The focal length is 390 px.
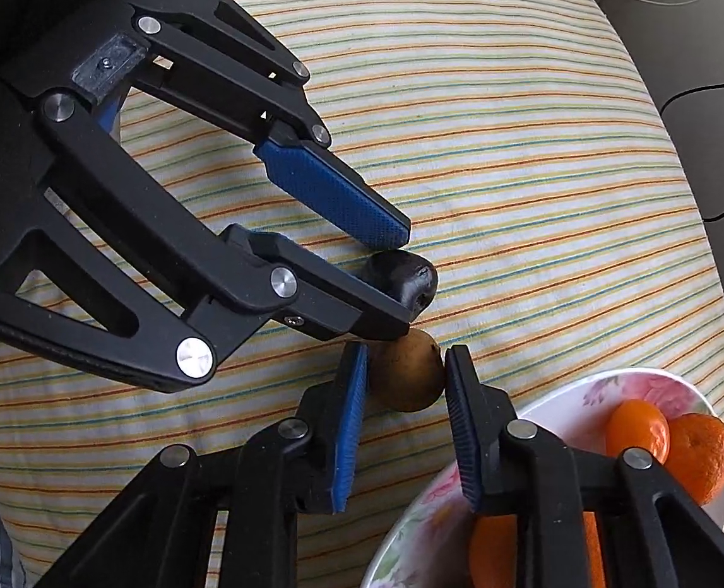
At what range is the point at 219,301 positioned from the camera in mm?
71

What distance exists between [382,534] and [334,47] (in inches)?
7.96

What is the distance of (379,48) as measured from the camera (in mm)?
155

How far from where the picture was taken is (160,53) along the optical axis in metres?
0.075

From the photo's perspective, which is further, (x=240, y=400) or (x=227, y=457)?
(x=240, y=400)

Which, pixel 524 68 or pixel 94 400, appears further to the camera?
pixel 524 68

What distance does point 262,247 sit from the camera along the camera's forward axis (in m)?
0.082

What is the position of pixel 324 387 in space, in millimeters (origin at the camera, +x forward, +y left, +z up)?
(100, 10, -25)

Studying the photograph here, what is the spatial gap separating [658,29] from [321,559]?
1.684 feet

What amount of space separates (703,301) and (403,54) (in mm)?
208

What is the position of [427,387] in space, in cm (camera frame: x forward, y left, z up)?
(11.2, -1.9, -2.8)

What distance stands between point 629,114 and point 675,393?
160 millimetres

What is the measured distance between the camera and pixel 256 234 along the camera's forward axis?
0.082 metres

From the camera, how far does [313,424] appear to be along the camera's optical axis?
84 mm

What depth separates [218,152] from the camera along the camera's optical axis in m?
0.136

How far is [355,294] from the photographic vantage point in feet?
0.316

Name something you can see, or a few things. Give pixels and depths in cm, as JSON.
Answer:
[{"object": "plum", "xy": [409, 280], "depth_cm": 11.8}, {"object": "kiwi", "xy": [407, 380], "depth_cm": 11.2}, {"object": "floral bowl", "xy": [399, 559], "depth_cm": 9.2}]

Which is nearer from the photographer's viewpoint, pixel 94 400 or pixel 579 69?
pixel 94 400
